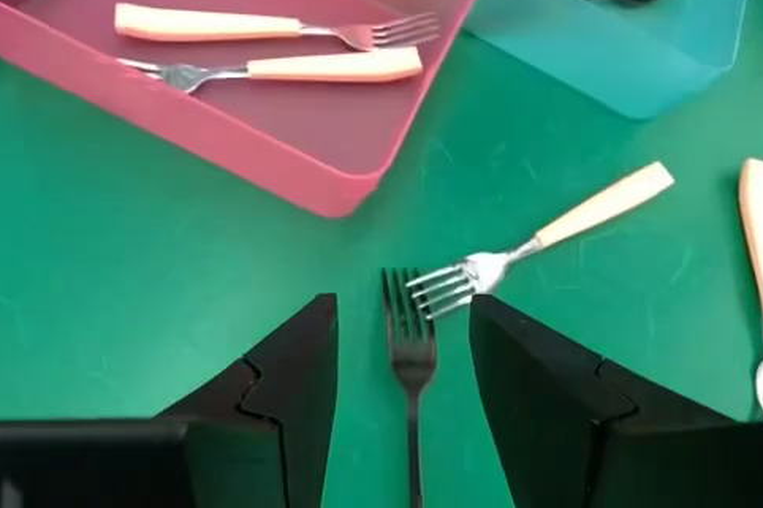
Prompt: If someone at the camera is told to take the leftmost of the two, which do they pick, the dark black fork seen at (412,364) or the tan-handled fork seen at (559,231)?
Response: The dark black fork

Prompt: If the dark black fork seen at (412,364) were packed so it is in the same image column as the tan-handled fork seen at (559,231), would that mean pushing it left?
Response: No

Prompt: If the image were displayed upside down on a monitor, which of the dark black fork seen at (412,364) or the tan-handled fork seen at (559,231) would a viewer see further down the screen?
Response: The tan-handled fork

